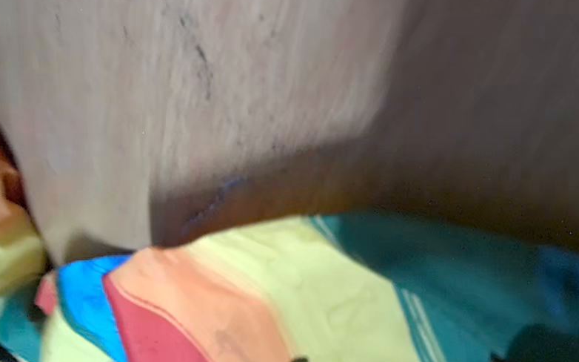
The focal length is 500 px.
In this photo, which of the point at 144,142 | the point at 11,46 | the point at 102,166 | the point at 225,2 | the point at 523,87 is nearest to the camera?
the point at 523,87

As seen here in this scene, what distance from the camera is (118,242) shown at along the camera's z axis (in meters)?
0.26

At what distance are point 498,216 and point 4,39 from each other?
12.40 inches

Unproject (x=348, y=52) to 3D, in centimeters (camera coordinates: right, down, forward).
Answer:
(1.2, -2.4, 9.5)

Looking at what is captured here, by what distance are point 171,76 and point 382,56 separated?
0.292 ft

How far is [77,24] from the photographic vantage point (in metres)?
0.21

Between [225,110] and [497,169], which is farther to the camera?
[225,110]

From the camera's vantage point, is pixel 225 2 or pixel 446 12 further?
pixel 225 2

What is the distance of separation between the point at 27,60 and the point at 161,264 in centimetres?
16.7

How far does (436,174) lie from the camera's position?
0.09 m

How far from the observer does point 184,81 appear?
0.502ft

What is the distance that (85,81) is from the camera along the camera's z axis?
22.2cm

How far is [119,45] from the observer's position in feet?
0.60

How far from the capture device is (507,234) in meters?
0.08

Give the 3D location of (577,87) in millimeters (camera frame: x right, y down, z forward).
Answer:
(40, -12, 63)

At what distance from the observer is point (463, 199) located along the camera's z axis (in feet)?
0.28

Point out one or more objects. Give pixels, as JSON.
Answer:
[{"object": "cuff", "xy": [360, 314]}]
